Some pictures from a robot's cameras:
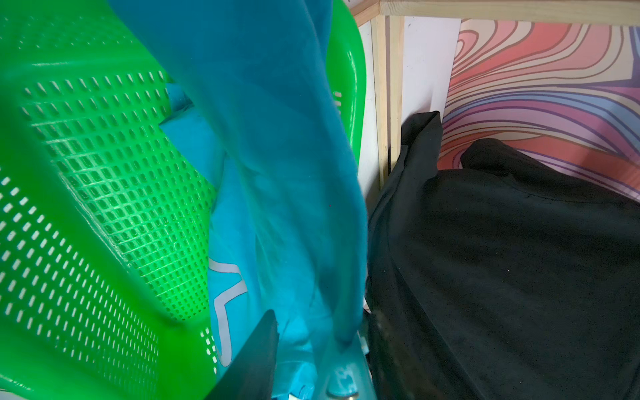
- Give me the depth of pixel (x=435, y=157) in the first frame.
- 17.2 inches
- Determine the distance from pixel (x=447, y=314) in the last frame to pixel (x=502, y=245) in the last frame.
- 5.0 inches
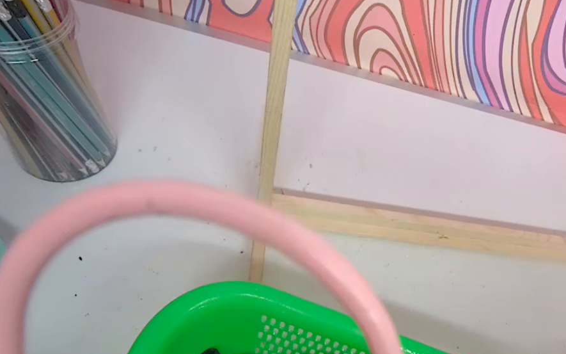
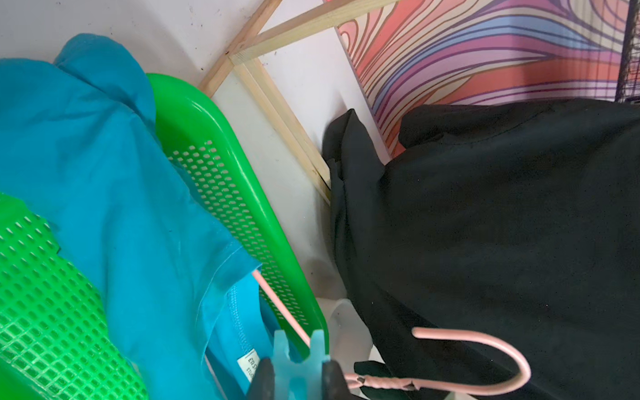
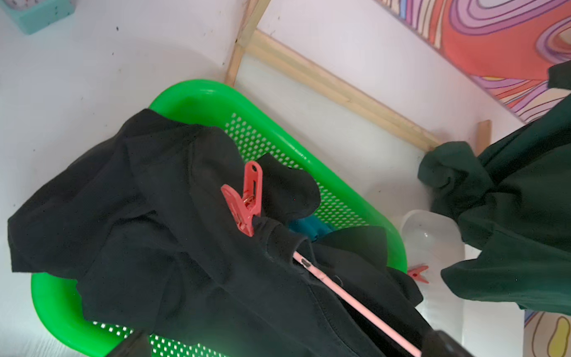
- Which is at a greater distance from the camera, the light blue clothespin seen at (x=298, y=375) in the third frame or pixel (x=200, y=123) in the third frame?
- Pixel (x=200, y=123) in the third frame
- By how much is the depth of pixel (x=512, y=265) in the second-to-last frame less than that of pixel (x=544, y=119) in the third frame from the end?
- 10.7 inches
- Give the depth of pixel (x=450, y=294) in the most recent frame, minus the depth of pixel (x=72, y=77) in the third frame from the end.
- 3.1 inches
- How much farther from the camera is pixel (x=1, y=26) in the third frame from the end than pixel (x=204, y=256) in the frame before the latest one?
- 5.3 inches
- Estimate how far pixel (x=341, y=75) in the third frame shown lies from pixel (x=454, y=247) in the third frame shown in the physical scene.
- 13.8 inches
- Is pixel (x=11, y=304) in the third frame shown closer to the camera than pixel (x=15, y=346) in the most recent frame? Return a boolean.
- True
